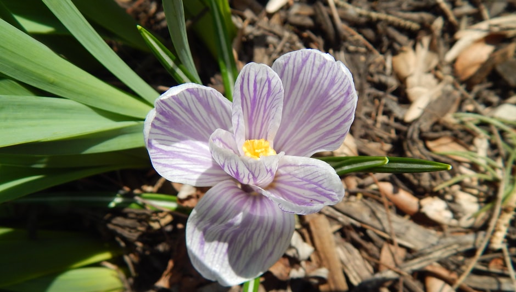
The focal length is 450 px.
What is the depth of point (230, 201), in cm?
13.3
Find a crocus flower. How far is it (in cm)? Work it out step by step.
Location: (253, 158)
Edge pixels: (194, 266), (314, 51)
Apparent size = sqrt((314 - 194)^2 + (266 - 51)^2) = 246 px
Physical size: about 7.1 cm
Distance from the camera = focal length * physical size / apparent size = 450 * 7.1 / 246 = 13.0 cm
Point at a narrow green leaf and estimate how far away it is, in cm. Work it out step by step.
Location: (104, 200)
Edge pixels: (13, 201), (191, 210)
Apparent size = sqrt((191 - 13)^2 + (210 - 201)^2) = 178 px
Physical size: about 6.8 cm
Distance from the camera = focal length * physical size / apparent size = 450 * 6.8 / 178 = 17.2 cm
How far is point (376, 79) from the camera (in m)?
0.22
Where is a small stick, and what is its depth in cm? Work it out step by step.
Location: (486, 236)
Edge pixels: (456, 289), (504, 184)
Apparent size = sqrt((504 - 456)^2 + (289 - 184)^2) = 115 px
Physical size: about 5.0 cm
Distance from the camera = focal length * physical size / apparent size = 450 * 5.0 / 115 = 19.6 cm
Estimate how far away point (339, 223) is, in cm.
19.3
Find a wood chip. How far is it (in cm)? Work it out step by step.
Location: (326, 252)
Edge pixels: (315, 213), (338, 290)
Apparent size = sqrt((338 - 315)^2 + (290 - 213)^2) = 80 px
Physical size: about 3.3 cm
Distance from the camera = focal length * physical size / apparent size = 450 * 3.3 / 80 = 18.6 cm
